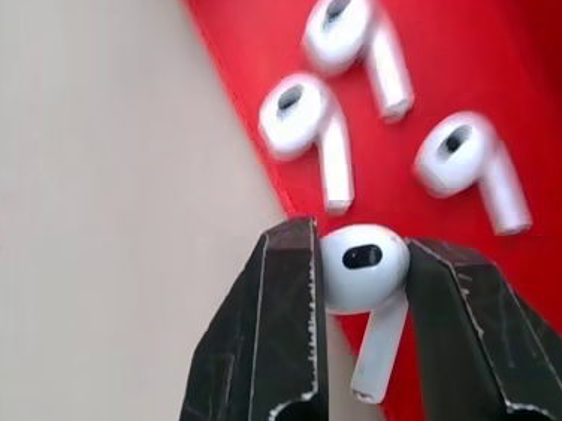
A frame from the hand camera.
What distance is there between the spot at x=47, y=205 and the spot at x=138, y=259? [m] Reply in plain English.
It comes to 0.024 meters.

Of the spot at x=479, y=303 and the spot at x=138, y=259, which sits deeper in the scene? Reply in plain English.
The spot at x=138, y=259 is further away.

distance camera the spot at x=70, y=250
[m] Reply in plain English.
0.138 meters from the camera.

Estimate how far from the lens the spot at x=221, y=27 is. [m] Reply in plain English.
Estimated at 0.134 meters.

What's the z-distance of the spot at x=47, y=205 from the camera? [m] Reply in plain English.
The camera is 0.138 meters from the spot at x=47, y=205.

Where along the depth axis is the spot at x=313, y=205, counting from the camera? [m] Reply in plain English.
The spot at x=313, y=205 sits about 0.135 meters away.

Give the depth of the spot at x=181, y=38 relative to the camera. [m] Reply in plain English.
About 0.137 meters from the camera.

